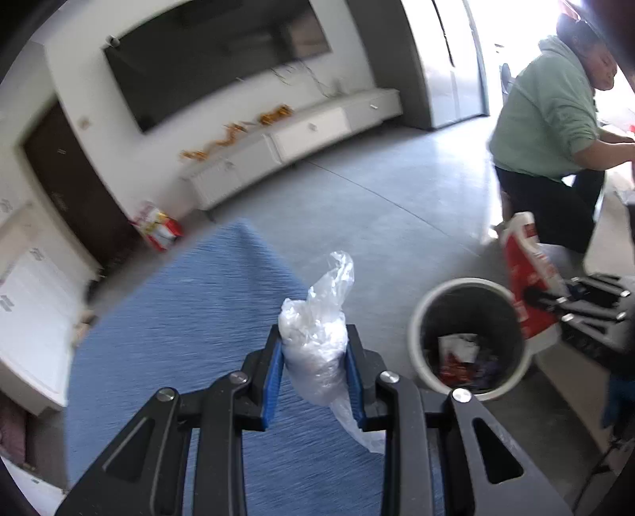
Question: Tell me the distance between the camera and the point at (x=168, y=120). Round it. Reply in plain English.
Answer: The camera sees the point at (x=168, y=120) at a depth of 4 feet.

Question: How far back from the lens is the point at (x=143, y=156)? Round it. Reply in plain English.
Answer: Relative to the camera, the point at (x=143, y=156) sits at a depth of 4 feet.

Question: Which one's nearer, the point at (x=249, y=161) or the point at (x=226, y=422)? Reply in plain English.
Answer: For the point at (x=249, y=161) versus the point at (x=226, y=422), closer to the camera is the point at (x=226, y=422).

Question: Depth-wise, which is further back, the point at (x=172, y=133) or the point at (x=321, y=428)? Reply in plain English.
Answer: Of the point at (x=172, y=133) and the point at (x=321, y=428), the one sitting further away is the point at (x=172, y=133).

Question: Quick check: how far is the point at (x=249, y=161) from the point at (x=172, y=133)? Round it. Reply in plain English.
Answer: The direct distance between the point at (x=249, y=161) and the point at (x=172, y=133) works out to 2 feet.

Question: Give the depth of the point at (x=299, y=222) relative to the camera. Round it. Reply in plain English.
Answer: The distance between the lens and the point at (x=299, y=222) is 4 feet.

